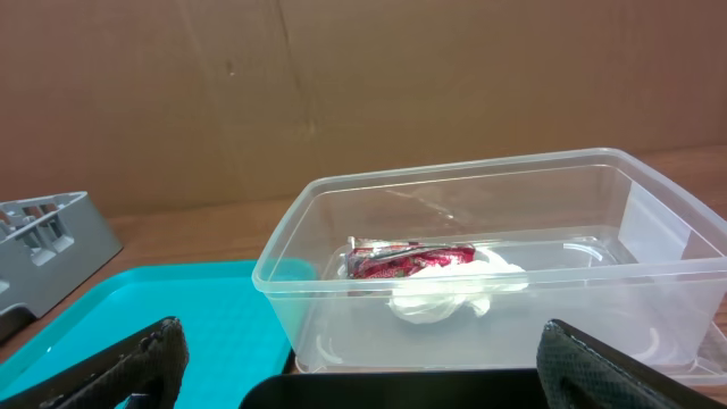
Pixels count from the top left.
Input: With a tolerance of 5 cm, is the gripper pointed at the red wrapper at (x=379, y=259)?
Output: No.
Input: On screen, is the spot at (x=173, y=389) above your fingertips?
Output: No.
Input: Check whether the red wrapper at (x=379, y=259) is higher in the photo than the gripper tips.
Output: Yes.
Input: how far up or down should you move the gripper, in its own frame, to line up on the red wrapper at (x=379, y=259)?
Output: Down by 12.2 cm.
